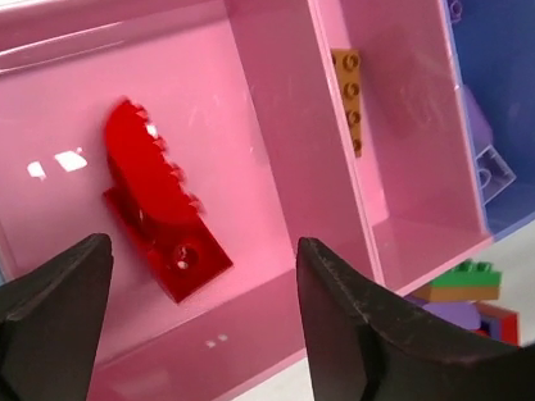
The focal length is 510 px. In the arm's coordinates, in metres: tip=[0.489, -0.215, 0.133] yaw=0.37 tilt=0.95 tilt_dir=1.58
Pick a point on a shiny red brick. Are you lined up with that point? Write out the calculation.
Shiny red brick: pixel (155, 194)
Going straight down, the gripper lands at: (120, 224)
Error right in the image ≈ 0.010 m
Error up in the image ≈ 0.014 m
Image right, in the arm's axes = (cos(yaw), sin(yaw)) = (cos(0.37), sin(0.37)) = (0.932, 0.362)
Image up, in the arm's axes = (-sin(yaw), cos(yaw)) = (-0.362, 0.932)
Move = error right × image right + error up × image up = 0.010 × (0.932, 0.362) + 0.014 × (-0.362, 0.932) = (0.004, 0.017) m
Goal = tip + move = (0.489, -0.215) + (0.004, 0.017) = (0.493, -0.198) m
Length of the move = √(0.004² + 0.017²) = 0.017 m
Lined up (within 0.02 m)? 0.017 < 0.02, so yes
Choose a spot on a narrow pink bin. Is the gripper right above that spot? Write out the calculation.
Narrow pink bin: pixel (403, 35)
Going straight down, the gripper lands at: (120, 224)
Error right in the image ≈ 0.144 m
Error up in the image ≈ 0.098 m
Image right, in the arm's axes = (cos(yaw), sin(yaw)) = (cos(0.37), sin(0.37)) = (0.932, 0.362)
Image up, in the arm's axes = (-sin(yaw), cos(yaw)) = (-0.362, 0.932)
Move = error right × image right + error up × image up = 0.144 × (0.932, 0.362) + 0.098 × (-0.362, 0.932) = (0.099, 0.143) m
Goal = tip + move = (0.489, -0.215) + (0.099, 0.143) = (0.588, -0.072) m
Length of the move = √(0.099² + 0.143²) = 0.174 m
Lined up (within 0.02 m)? 0.174 ≥ 0.02, so no
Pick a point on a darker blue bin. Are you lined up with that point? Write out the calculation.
Darker blue bin: pixel (499, 8)
Going straight down, the gripper lands at: (120, 224)
Error right in the image ≈ 0.214 m
Error up in the image ≈ 0.121 m
Image right, in the arm's axes = (cos(yaw), sin(yaw)) = (cos(0.37), sin(0.37)) = (0.932, 0.362)
Image up, in the arm's axes = (-sin(yaw), cos(yaw)) = (-0.362, 0.932)
Move = error right × image right + error up × image up = 0.214 × (0.932, 0.362) + 0.121 × (-0.362, 0.932) = (0.156, 0.190) m
Goal = tip + move = (0.489, -0.215) + (0.156, 0.190) = (0.645, -0.025) m
Length of the move = √(0.156² + 0.190²) = 0.246 m
Lined up (within 0.02 m)? 0.246 ≥ 0.02, so no
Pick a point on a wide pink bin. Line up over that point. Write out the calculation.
Wide pink bin: pixel (268, 59)
Going straight down, the gripper lands at: (120, 224)
Error right in the image ≈ 0.071 m
Error up in the image ≈ 0.081 m
Image right, in the arm's axes = (cos(yaw), sin(yaw)) = (cos(0.37), sin(0.37)) = (0.932, 0.362)
Image up, in the arm's axes = (-sin(yaw), cos(yaw)) = (-0.362, 0.932)
Move = error right × image right + error up × image up = 0.071 × (0.932, 0.362) + 0.081 × (-0.362, 0.932) = (0.037, 0.101) m
Goal = tip + move = (0.489, -0.215) + (0.037, 0.101) = (0.526, -0.114) m
Length of the move = √(0.037² + 0.101²) = 0.108 m
Lined up already (within 0.02 m)? 0.108 ≥ 0.02, so no
